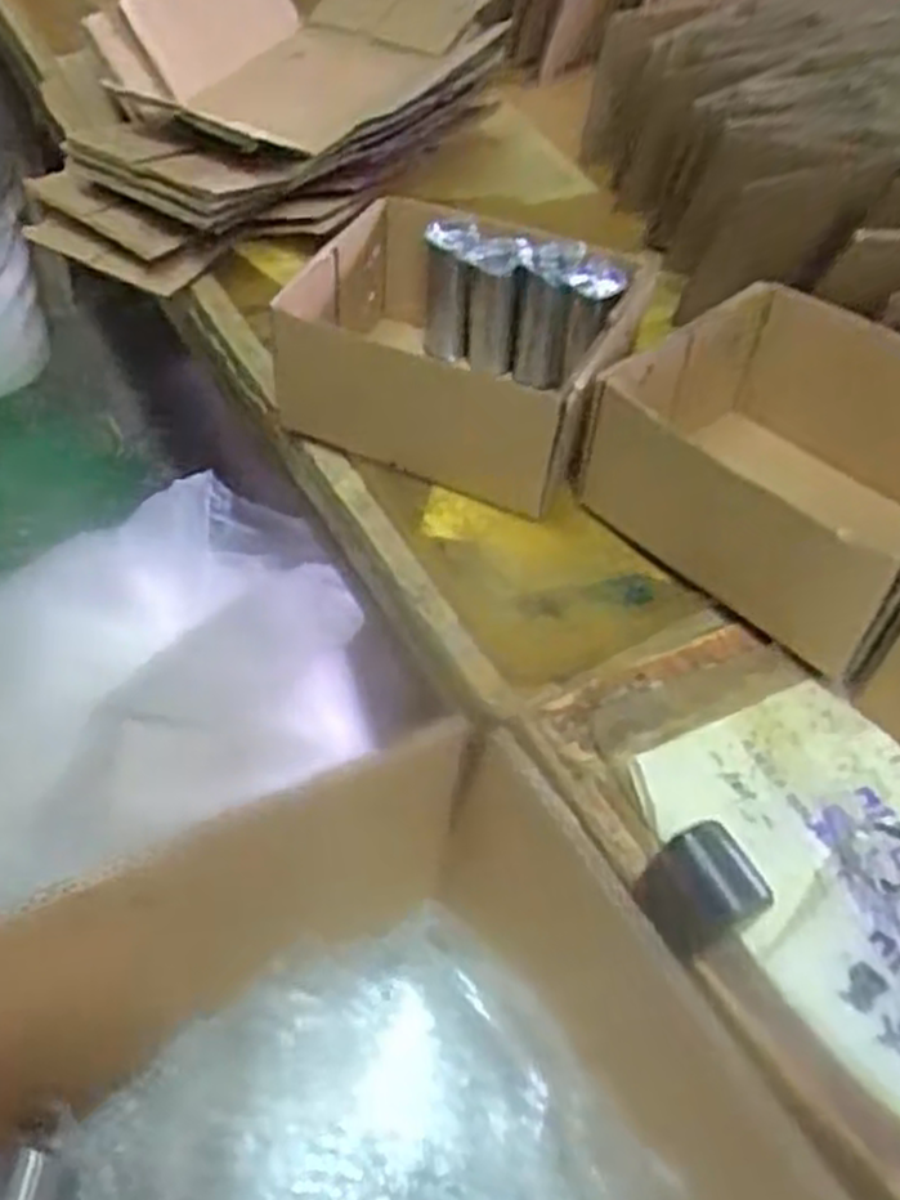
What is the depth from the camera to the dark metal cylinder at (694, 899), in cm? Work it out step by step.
Edges: (651, 923), (744, 852)
True span across the view: about 4.1 cm
Apparent span = sqrt((744 - 651)^2 + (923 - 852)^2) = 117 px
Focal length: about 1010 px
Distance from the camera = focal length * true span / apparent span = 1010 * 4.1 / 117 = 35.4 cm
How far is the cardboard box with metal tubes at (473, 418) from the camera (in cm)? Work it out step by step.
Edges: (273, 300), (582, 411)
True span across the view: about 20.8 cm
Apparent span = sqrt((582 - 273)^2 + (411 - 300)^2) = 328 px
Distance from the camera = focal length * true span / apparent span = 1010 * 20.8 / 328 = 64.0 cm
